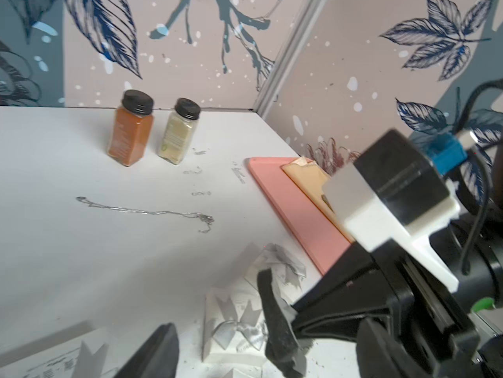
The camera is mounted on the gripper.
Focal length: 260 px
Q1. With a dark bar growing down from the image's top, would the pale spice jar at (183, 118) stay uncovered longer than the silver bow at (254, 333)?
1) no
2) yes
A1. 1

Q2. Suppose the orange spice jar at (133, 118) leans over sideways onto the silver bow. Which side of the orange spice jar at (133, 118) should be propped, left or right, camera's view?
1) left
2) right
A2. 2

Q3. If the robot must leave behind whichever item appears nearer the bottom of the photo, which of the pale spice jar at (183, 118) or the silver bow does it take?
1) the pale spice jar
2) the silver bow
A3. 1

Q4. Suppose something hits the silver bow on the side next to the orange spice jar at (133, 118). Does the silver bow move left or right in the image?
1) left
2) right
A4. 2

Q5. From the camera's view, which way, right or left, would the gripper need to slide to meet the pale spice jar at (183, 118)?
1) right
2) left
A5. 2

